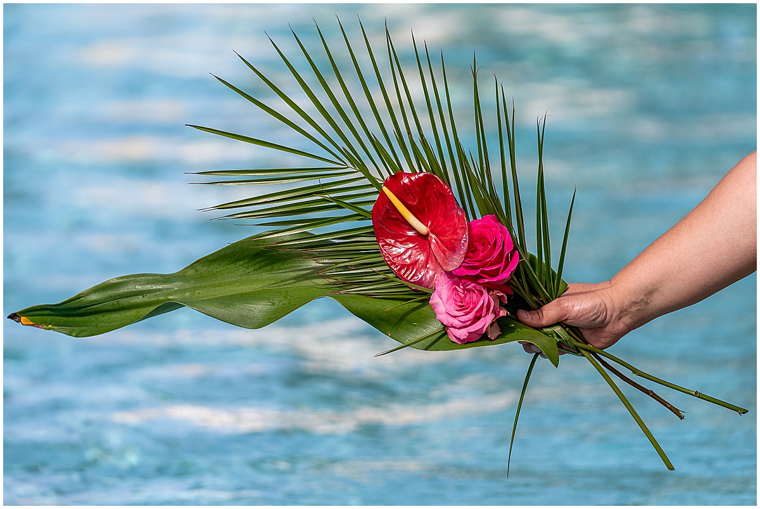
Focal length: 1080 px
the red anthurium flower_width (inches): 3.4
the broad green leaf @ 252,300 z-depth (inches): 41.0
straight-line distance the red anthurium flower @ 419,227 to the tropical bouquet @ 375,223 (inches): 1.7
